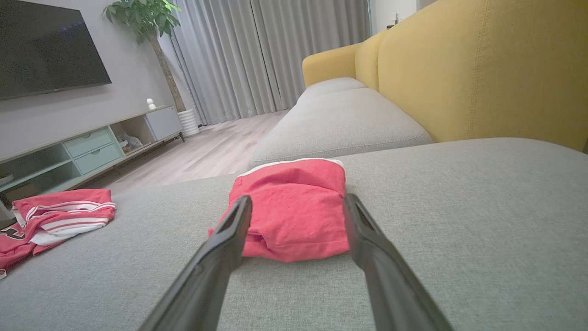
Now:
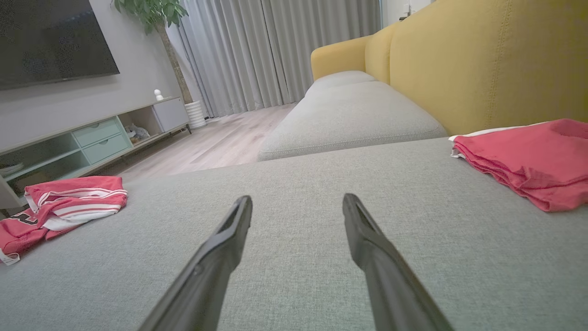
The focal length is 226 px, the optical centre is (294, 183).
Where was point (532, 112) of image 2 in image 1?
[512, 118]
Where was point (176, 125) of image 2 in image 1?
[169, 134]
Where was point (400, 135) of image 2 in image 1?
[386, 143]
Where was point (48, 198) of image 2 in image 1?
[36, 213]
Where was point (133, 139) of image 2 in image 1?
[125, 149]
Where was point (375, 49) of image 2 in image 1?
[365, 56]
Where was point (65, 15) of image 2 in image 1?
[56, 26]
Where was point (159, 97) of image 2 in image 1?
[151, 106]
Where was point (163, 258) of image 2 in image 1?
[147, 272]
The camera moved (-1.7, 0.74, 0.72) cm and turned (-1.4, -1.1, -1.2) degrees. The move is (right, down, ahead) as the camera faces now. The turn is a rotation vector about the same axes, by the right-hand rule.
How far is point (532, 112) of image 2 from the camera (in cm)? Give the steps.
Same point in image 1: (512, 118)
Lens distortion: too large to triangulate
Estimated depth ≈ 47.7 cm
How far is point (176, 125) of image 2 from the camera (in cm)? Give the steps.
Same point in image 1: (169, 134)
Lens distortion: small
Without the rotation = (169, 134) rotated by (1.4, 1.1, 1.2) degrees = (175, 126)
Disparity in x = 175 − 176 = -1 px, too small to triangulate
Estimated depth ≈ 279.4 cm
